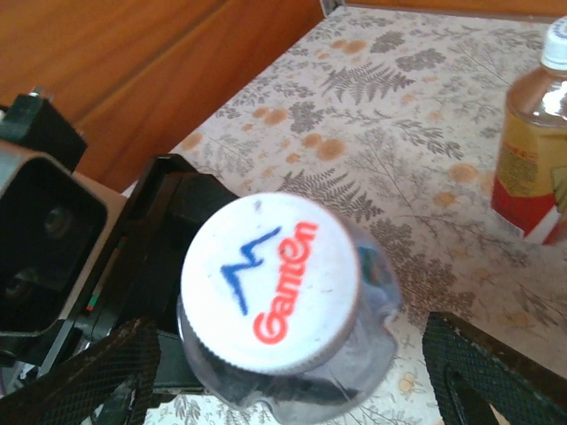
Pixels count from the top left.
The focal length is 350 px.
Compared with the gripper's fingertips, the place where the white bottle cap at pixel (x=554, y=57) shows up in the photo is higher.
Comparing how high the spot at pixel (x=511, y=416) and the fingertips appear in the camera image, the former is lower.
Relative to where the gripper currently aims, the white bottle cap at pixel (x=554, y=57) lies 15.3 centimeters right and 6.4 centimeters up.
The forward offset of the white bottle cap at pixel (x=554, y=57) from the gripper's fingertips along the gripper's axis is 14.7 centimeters.
